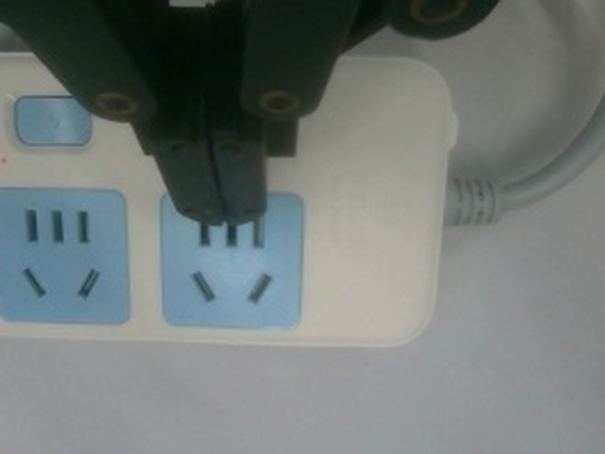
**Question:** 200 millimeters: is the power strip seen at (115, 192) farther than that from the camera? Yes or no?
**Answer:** No

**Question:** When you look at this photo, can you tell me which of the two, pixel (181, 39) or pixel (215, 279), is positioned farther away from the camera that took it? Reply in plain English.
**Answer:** Pixel (215, 279) is the farther one.

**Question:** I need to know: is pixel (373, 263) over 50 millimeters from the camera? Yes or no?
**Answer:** Yes

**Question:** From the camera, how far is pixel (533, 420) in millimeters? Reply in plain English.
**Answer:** That's 166 millimeters.

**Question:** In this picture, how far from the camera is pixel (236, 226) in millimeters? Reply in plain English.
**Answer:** It's 118 millimeters away.

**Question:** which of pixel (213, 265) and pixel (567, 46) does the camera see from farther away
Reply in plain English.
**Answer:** That would be pixel (567, 46).

